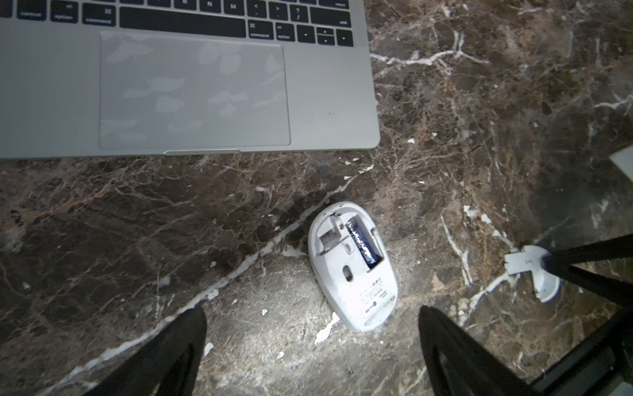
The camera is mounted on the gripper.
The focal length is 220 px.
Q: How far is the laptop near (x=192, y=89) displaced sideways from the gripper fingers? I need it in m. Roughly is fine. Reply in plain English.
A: Taken left-right from the claw, the laptop near (x=192, y=89) is located 0.09 meters left.
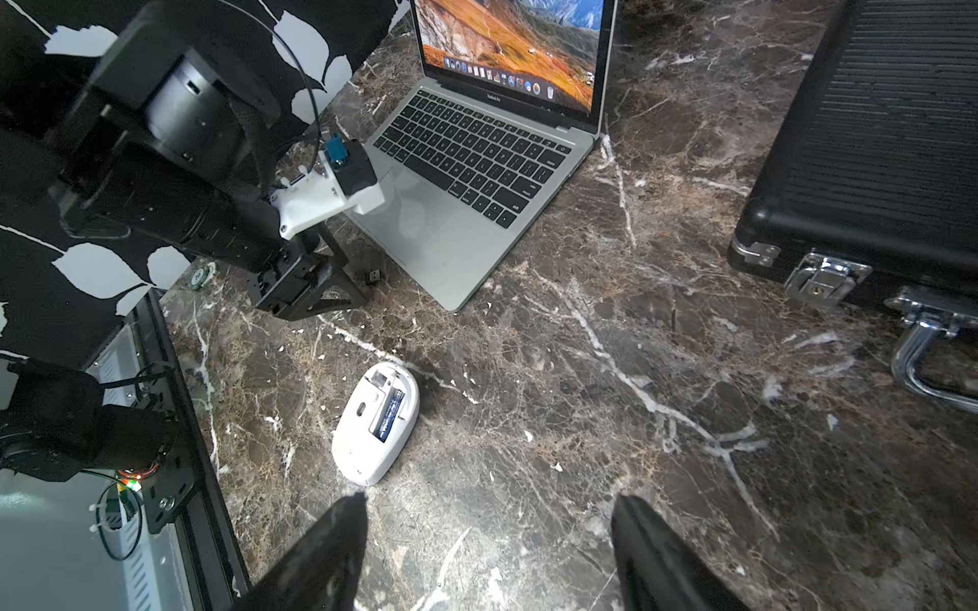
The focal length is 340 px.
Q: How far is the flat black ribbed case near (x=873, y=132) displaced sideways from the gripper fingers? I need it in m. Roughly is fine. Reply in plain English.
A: Taken left-right from the claw, the flat black ribbed case near (x=873, y=132) is located 0.21 meters right.
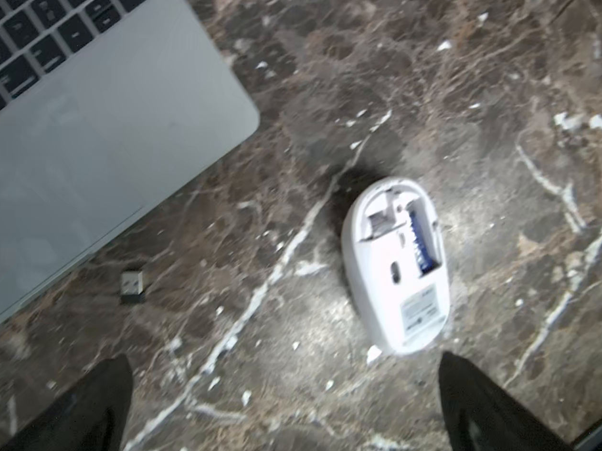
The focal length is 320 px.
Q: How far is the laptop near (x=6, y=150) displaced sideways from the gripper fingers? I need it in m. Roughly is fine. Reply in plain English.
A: Taken left-right from the claw, the laptop near (x=6, y=150) is located 0.16 meters left.
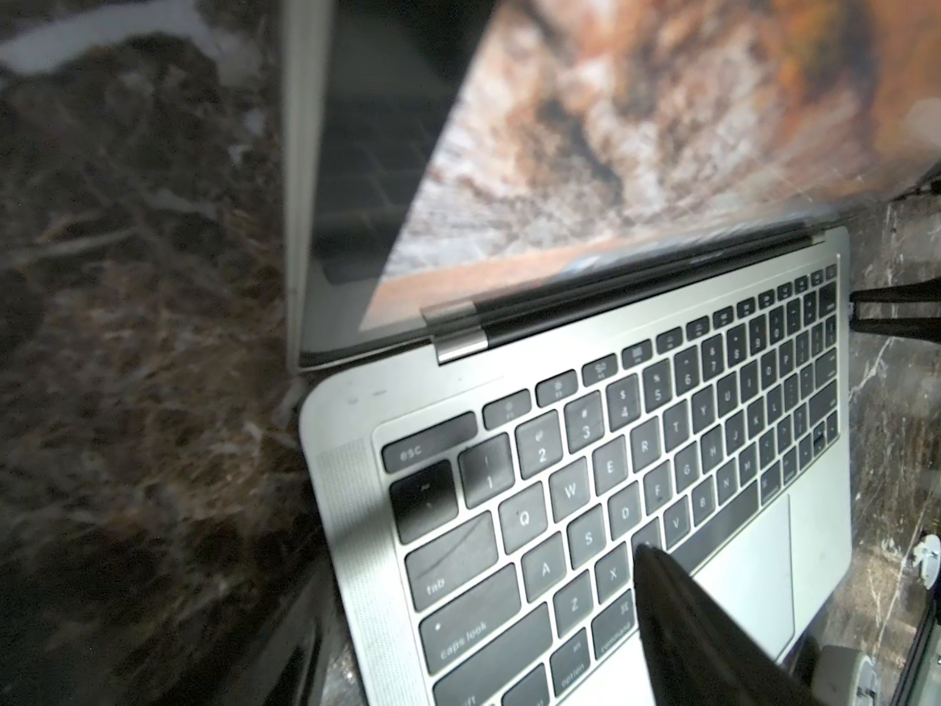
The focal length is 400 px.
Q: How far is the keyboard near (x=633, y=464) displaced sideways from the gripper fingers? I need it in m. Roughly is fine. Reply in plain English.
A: Taken left-right from the claw, the keyboard near (x=633, y=464) is located 0.05 meters right.
